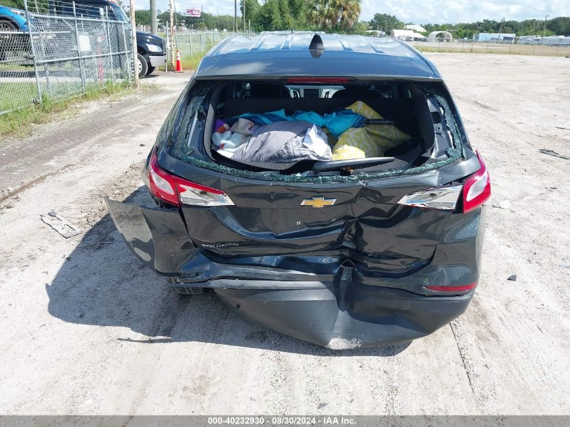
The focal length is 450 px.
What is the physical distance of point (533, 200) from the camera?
559 cm

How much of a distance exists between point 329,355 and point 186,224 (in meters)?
1.24

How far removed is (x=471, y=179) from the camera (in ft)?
8.31

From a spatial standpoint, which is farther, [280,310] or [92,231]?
[92,231]

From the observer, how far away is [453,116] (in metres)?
2.79

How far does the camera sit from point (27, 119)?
891 cm

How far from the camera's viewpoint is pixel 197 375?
270 centimetres

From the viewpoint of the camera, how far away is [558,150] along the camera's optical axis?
26.4 feet

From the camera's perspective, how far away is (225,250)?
107 inches

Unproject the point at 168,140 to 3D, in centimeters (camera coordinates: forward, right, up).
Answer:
(279, -72, 45)

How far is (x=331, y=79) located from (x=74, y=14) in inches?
432

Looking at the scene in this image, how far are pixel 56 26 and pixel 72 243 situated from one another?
28.4 ft

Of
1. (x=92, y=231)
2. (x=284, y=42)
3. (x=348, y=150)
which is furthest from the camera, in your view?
(x=92, y=231)

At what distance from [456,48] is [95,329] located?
181 ft

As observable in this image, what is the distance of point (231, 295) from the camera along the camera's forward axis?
2.77 meters

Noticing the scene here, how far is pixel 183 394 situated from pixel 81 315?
1144 mm

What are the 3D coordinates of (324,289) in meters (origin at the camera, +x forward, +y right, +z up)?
(2.76, 0.24, -0.46)

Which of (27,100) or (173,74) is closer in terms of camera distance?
(27,100)

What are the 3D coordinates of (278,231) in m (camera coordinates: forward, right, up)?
(2.63, -0.04, -0.10)

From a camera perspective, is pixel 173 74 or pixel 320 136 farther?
pixel 173 74

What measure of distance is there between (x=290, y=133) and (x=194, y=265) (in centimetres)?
105

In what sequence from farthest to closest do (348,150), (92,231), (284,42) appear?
(92,231)
(284,42)
(348,150)

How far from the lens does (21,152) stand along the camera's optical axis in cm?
709
